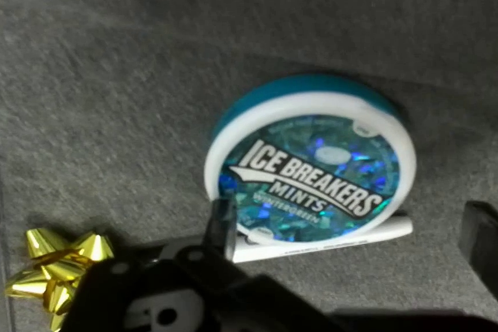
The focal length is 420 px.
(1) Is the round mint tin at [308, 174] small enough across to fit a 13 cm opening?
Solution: Yes
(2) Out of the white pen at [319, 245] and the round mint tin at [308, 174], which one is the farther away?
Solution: white pen
